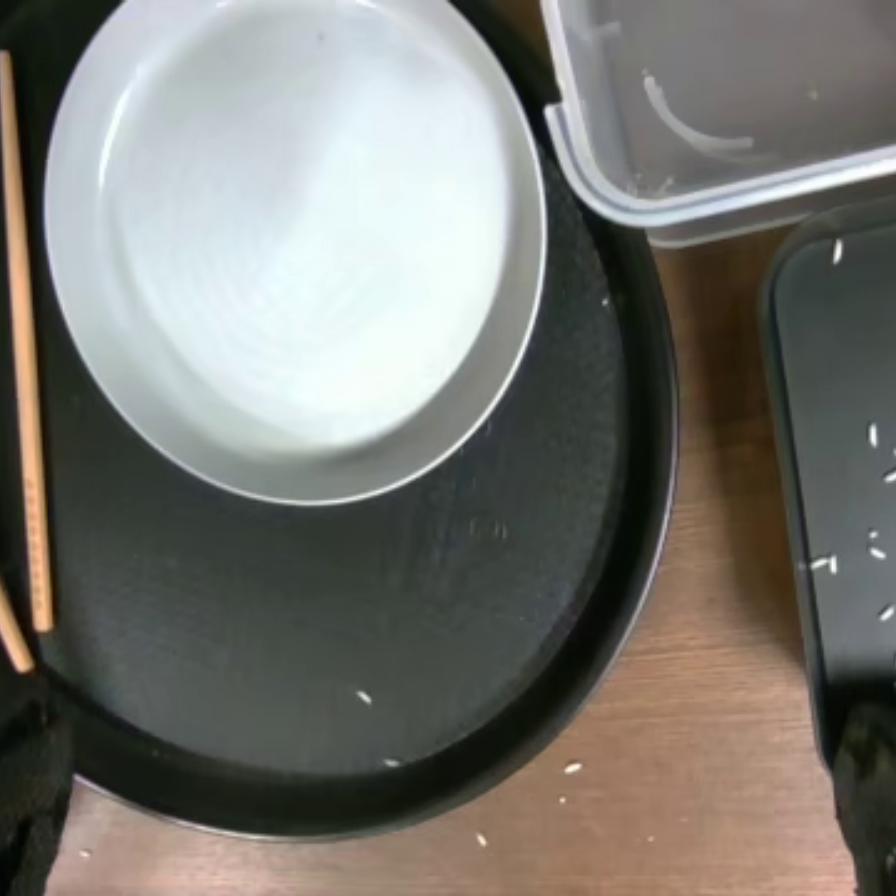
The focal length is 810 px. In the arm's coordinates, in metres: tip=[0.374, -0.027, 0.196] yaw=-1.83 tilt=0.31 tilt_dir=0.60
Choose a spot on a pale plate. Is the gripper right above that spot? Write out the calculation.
Pale plate: pixel (297, 185)
Spot straight below the gripper: (588, 422)
Gap right in the picture ≈ -0.106 m
Gap up in the picture ≈ 0.081 m
Picture right, in the arm's axes = (cos(yaw), sin(yaw)) = (cos(-1.83), sin(-1.83)) = (-0.256, -0.967)
Picture up, in the arm's axes = (-sin(yaw), cos(yaw)) = (0.967, -0.256)
Move = gap right × picture right + gap up × picture up = -0.106 × (-0.256, -0.967) + 0.081 × (0.967, -0.256) = (0.105, 0.082) m
New position = tip + move = (0.374, -0.027) + (0.105, 0.082) = (0.479, 0.055) m
Length of the move = √(0.105² + 0.082²) = 0.133 m
Lined up (within 0.02 m)? 0.133 ≥ 0.02, so no
